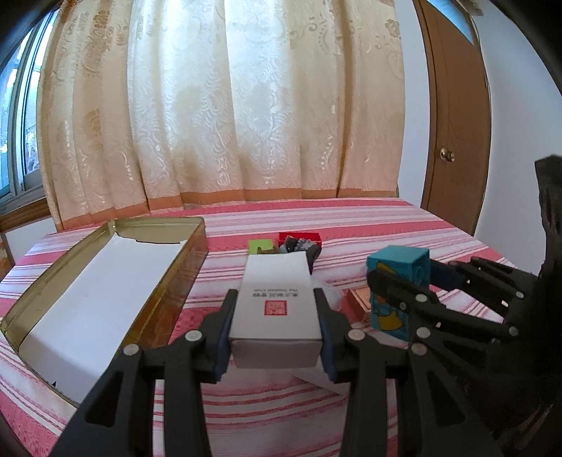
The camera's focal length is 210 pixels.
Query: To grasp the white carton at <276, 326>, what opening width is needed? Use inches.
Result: 1.5
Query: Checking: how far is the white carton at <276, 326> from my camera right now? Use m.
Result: 0.089
